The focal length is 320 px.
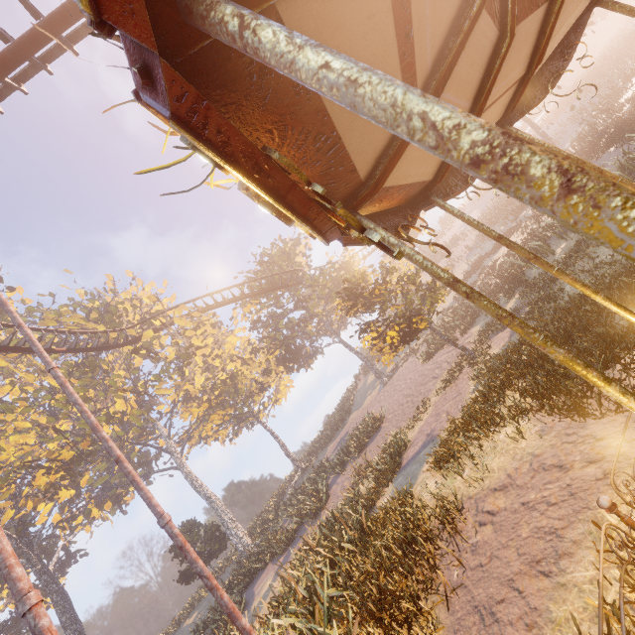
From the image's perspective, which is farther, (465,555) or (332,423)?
(332,423)

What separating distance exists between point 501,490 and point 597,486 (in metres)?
1.77

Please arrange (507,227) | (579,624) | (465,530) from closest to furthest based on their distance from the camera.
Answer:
(579,624), (465,530), (507,227)

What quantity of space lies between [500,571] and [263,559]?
22503mm

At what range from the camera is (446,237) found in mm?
56594

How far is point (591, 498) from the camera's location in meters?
4.30

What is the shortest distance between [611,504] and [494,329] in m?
13.4

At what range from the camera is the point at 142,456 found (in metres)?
37.8

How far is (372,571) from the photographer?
6770 mm

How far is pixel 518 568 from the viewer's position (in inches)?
167

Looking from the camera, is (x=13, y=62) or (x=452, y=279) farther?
(x=13, y=62)

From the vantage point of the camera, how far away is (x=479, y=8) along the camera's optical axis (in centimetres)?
216

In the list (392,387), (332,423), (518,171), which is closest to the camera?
(518,171)

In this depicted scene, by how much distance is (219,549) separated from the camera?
28.2m

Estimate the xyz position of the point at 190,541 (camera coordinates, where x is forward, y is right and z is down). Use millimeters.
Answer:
(27906, -11119, 19665)

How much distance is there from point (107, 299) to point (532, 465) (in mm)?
39723

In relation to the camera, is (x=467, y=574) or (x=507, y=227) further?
(x=507, y=227)

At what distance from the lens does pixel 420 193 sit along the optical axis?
4.10 metres

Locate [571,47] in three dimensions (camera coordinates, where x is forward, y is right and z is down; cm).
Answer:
(464, 371, -396)

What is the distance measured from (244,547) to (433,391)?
73.5 feet

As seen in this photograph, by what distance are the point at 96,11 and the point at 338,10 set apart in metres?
1.01

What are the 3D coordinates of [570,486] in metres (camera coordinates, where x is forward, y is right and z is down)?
(4.72, 3.76, 2.52)

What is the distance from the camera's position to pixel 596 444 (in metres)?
5.16
